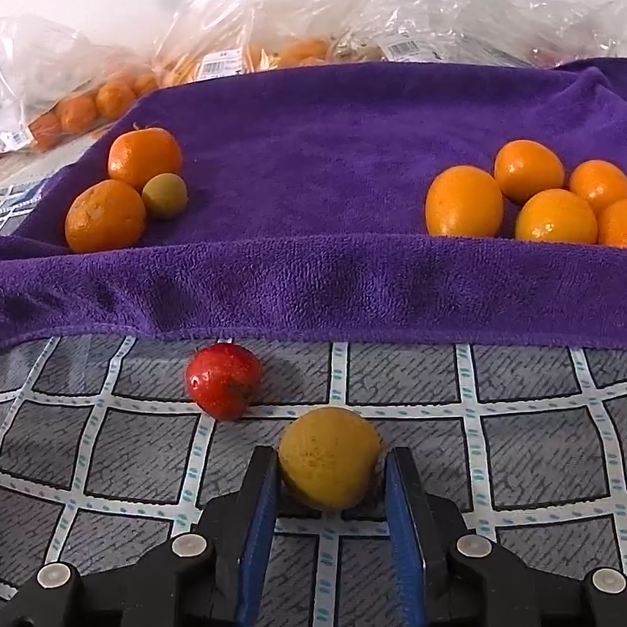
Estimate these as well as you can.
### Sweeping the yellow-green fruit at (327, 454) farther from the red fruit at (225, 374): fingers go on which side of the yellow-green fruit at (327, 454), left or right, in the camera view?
left

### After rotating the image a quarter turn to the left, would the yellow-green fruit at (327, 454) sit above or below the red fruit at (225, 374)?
above

